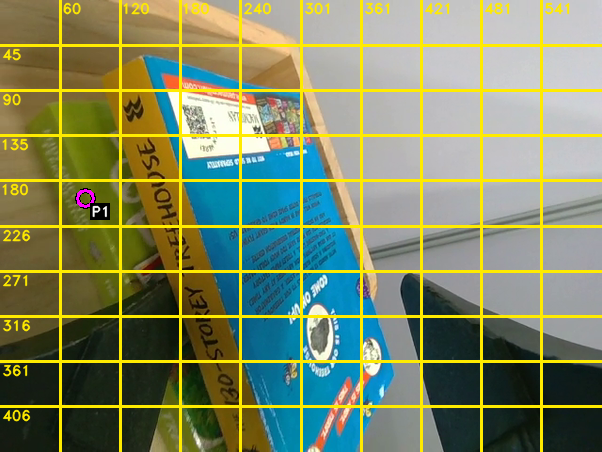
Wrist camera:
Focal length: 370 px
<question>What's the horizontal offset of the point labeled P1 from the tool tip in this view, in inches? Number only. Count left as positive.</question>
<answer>+3</answer>
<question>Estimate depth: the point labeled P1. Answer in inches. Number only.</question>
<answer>5</answer>
